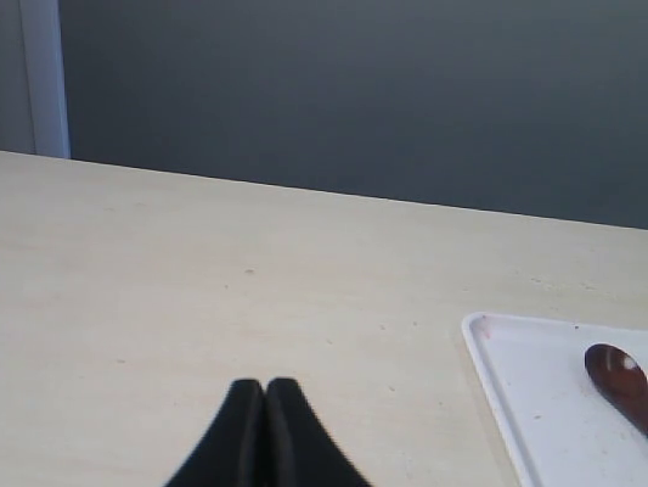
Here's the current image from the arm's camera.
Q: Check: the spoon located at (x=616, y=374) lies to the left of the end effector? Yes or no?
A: No.
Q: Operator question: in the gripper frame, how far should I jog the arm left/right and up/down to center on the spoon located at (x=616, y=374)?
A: Right by 10.0in; down by 6.0in.
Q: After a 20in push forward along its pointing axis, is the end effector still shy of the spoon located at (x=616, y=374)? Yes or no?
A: No.
